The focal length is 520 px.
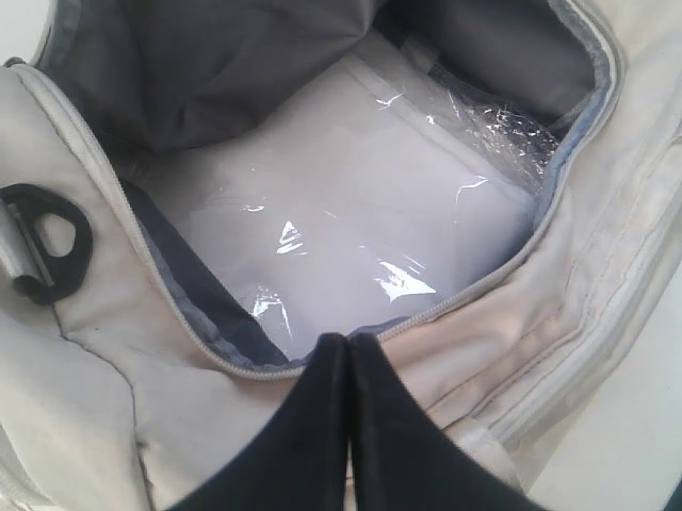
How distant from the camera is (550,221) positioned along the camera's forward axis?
25.0 cm

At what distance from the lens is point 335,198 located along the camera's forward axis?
342 mm

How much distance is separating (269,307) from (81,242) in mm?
125

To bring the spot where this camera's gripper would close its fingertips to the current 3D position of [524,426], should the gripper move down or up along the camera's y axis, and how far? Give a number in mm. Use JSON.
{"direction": "down", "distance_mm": 40}

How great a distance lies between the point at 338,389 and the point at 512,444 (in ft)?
0.430

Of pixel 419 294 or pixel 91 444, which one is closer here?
pixel 91 444

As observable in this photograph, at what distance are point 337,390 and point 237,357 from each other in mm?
117

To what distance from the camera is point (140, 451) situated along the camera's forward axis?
152mm

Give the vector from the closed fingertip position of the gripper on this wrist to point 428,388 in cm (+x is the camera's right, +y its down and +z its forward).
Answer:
(3.0, 2.4, 7.0)

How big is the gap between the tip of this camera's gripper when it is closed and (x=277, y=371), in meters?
0.080

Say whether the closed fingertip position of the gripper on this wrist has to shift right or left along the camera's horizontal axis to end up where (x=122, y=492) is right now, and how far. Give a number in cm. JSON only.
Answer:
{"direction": "left", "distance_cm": 6.2}

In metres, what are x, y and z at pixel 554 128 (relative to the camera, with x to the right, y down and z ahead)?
(0.146, -0.070, 0.357)

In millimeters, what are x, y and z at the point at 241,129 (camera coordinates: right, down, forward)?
(-67, -70, 361)

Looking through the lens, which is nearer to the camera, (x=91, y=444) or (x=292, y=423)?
(x=292, y=423)

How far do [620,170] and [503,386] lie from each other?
15.8 cm

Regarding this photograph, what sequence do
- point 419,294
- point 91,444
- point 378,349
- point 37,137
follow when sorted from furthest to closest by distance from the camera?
1. point 419,294
2. point 37,137
3. point 91,444
4. point 378,349

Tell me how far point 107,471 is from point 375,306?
0.182 meters

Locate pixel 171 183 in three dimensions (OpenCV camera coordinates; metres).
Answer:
(-0.112, -0.032, 0.349)

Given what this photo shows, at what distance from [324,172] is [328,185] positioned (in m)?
0.011

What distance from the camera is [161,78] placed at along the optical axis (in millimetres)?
335

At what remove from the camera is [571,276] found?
0.787 feet

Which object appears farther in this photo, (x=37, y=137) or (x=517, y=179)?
(x=517, y=179)

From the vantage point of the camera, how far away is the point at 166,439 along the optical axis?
158mm

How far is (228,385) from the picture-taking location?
0.612ft

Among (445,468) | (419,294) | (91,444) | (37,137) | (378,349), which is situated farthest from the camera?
(419,294)

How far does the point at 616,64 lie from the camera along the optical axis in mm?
319

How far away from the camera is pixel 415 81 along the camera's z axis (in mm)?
394
